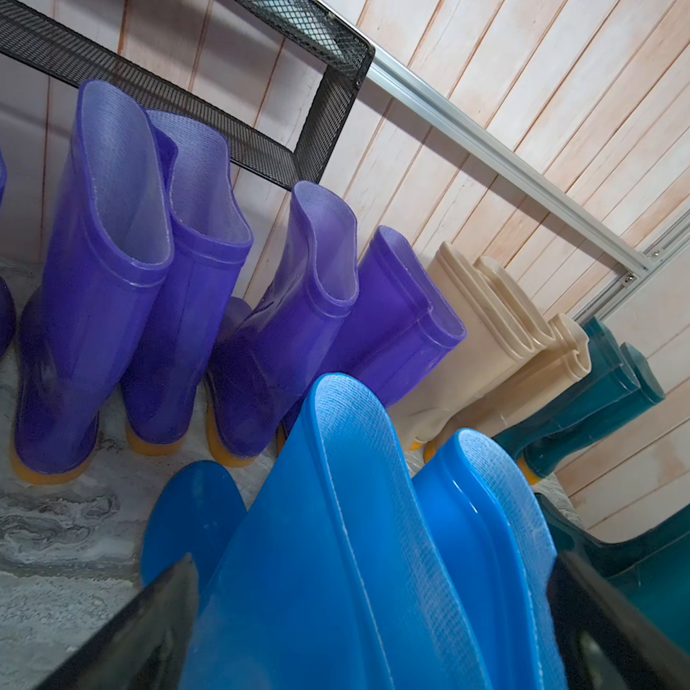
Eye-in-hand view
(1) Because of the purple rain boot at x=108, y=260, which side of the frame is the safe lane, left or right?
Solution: right
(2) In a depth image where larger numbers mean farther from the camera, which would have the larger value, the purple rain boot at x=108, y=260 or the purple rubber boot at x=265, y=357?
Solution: the purple rubber boot
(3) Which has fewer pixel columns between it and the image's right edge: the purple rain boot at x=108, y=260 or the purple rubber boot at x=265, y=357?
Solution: the purple rubber boot
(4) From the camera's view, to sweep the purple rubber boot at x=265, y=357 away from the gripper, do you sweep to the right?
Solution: no
